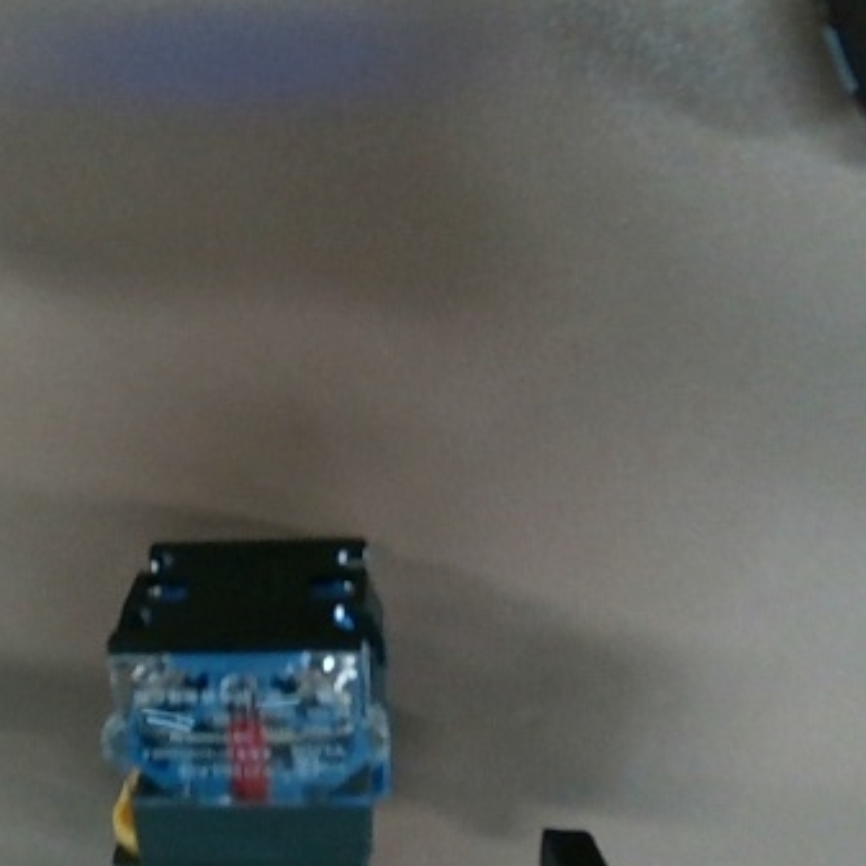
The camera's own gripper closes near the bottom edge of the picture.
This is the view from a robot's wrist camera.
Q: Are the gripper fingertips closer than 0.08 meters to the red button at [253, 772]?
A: Yes
